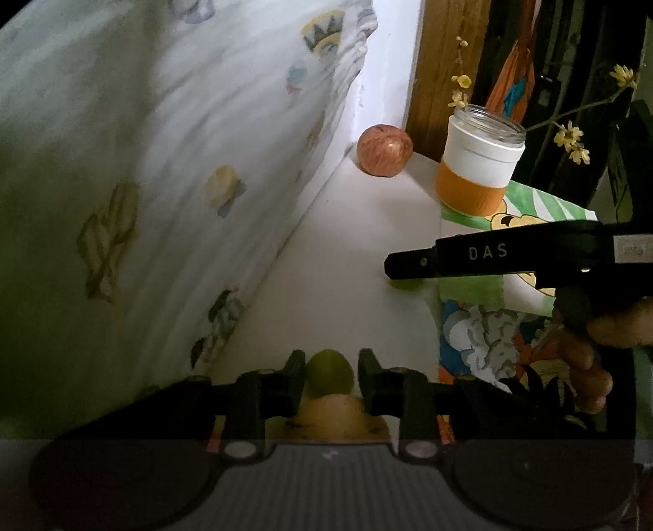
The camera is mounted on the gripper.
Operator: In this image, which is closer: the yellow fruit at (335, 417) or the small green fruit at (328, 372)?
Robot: the yellow fruit
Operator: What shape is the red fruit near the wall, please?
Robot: Roughly round
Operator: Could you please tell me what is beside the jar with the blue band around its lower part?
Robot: The band around the jar's lower part is actually orange, and there are yellow flowers beside the jar.
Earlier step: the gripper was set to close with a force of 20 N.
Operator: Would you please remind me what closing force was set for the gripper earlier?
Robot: The gripper's closing force was set to 20 N.
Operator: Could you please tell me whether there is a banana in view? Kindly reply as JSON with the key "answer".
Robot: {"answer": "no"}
